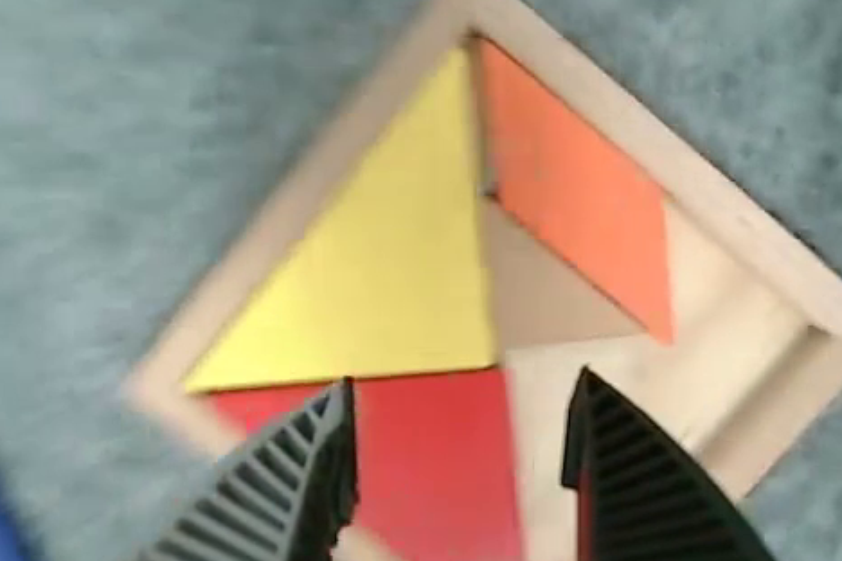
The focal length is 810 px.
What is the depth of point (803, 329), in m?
0.181
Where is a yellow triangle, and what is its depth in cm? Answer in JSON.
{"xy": [385, 270], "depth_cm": 17.8}
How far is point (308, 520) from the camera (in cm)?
9.9
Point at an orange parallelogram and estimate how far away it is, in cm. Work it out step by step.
Position in the image: (580, 180)
Edges: (536, 237), (614, 146)
Size in pixels = √((614 − 536)² + (237 − 146)²) = 120 px
Physical size ≈ 2.6 cm
Depth = focal length × physical size ÷ size in pixels = 810 × 2.6 ÷ 120 = 17.6 cm
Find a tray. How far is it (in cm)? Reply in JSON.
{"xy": [738, 353], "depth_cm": 18.4}
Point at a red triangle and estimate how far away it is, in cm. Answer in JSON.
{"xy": [439, 486], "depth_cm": 18.4}
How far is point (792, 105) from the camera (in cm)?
18.0
